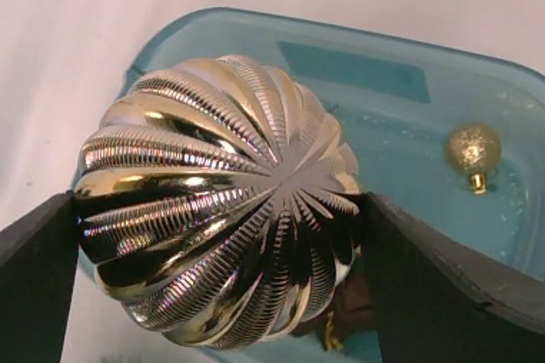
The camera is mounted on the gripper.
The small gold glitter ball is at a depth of 39 cm.
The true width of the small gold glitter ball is 4 cm.
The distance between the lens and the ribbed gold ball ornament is 12 cm.
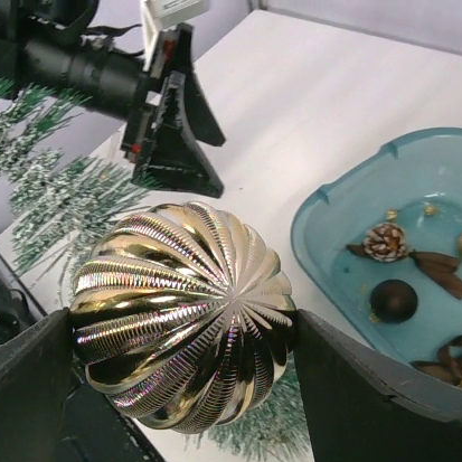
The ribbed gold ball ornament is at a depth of 12 cm.
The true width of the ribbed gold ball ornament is 7 cm.
